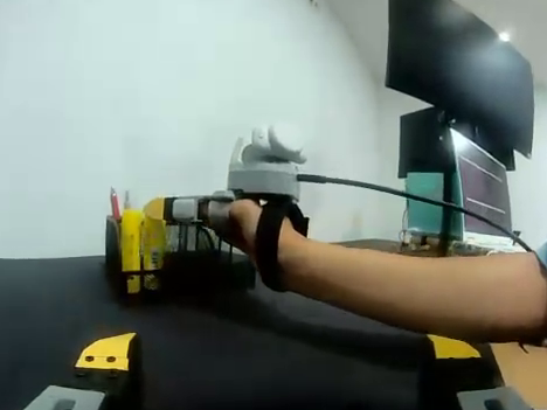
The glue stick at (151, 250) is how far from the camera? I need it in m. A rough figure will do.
Close to 0.28 metres.
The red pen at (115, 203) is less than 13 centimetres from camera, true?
no
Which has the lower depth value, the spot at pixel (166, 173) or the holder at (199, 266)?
It looks like the holder at (199, 266) is nearer.
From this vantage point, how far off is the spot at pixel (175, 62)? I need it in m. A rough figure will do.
Close to 0.58 metres.
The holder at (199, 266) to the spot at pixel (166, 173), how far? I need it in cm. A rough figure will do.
Around 34 centimetres.
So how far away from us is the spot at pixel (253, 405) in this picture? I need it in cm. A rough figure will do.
Somewhere near 11 centimetres.
